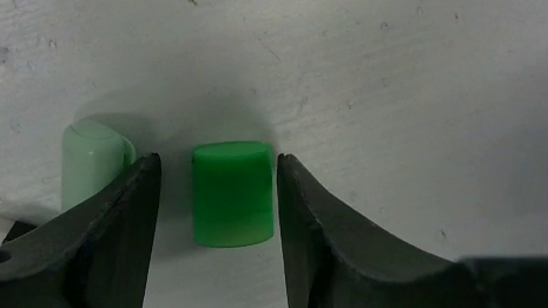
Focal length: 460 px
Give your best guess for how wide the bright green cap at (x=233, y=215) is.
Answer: about 0.025 m
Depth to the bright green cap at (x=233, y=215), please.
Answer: about 0.146 m
